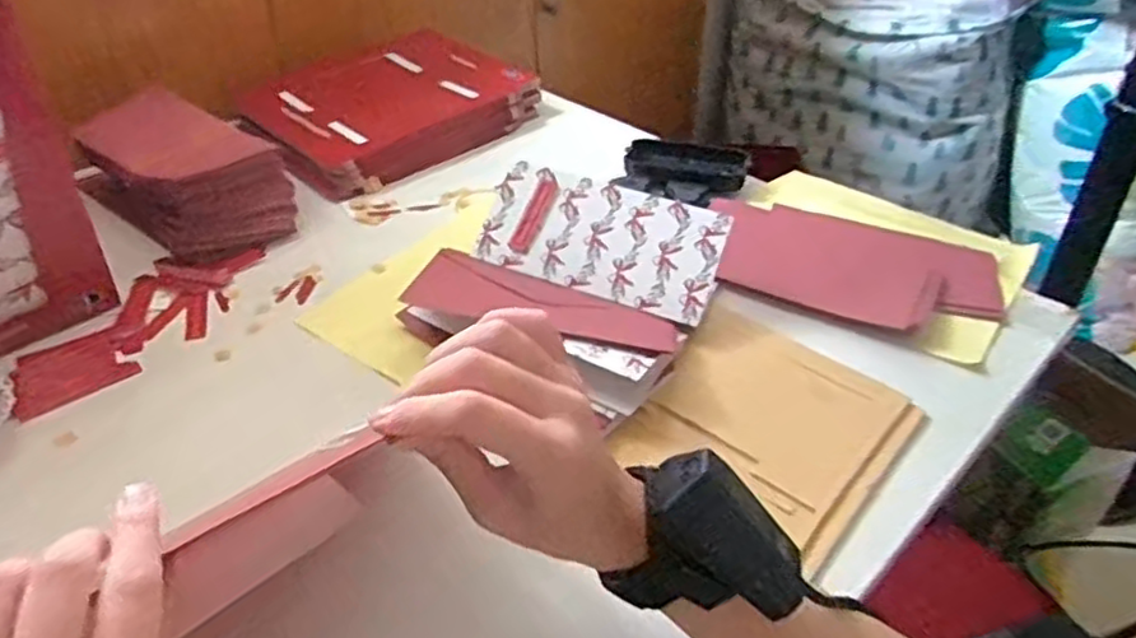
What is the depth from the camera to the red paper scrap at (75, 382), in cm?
55.3
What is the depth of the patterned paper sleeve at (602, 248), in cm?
59.5
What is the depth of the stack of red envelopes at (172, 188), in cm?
70.3
